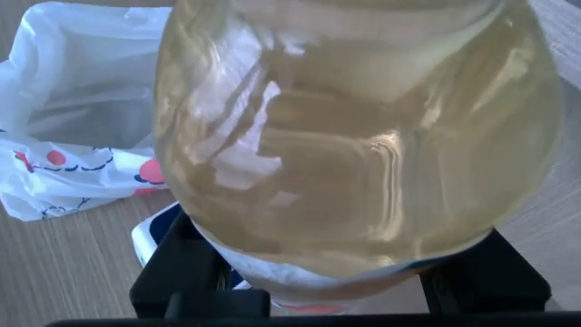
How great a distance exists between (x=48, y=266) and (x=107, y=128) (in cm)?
16.1

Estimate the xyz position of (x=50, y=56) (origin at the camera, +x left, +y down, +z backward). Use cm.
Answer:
(26.7, -11.7, -32.7)

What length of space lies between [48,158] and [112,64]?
16.8 cm

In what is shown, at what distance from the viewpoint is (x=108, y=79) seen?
373mm

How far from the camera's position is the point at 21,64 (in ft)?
0.958

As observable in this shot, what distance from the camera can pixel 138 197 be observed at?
313mm

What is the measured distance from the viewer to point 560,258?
0.305 metres

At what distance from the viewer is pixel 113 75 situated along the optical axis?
37.5 centimetres

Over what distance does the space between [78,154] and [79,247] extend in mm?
86

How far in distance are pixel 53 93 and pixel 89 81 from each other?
0.042 meters

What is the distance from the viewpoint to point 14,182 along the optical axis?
260mm

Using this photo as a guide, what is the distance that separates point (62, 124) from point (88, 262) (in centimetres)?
16.8

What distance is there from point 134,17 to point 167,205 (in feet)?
0.794

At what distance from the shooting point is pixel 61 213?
0.280 meters

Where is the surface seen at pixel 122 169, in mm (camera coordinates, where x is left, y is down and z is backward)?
(153, 7, -269)

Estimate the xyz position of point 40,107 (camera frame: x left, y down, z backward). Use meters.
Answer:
(0.272, -0.059, -0.320)

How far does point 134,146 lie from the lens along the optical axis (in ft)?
1.122

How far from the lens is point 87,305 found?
0.246m

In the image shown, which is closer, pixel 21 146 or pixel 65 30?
pixel 21 146

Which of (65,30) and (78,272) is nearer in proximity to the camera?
(78,272)
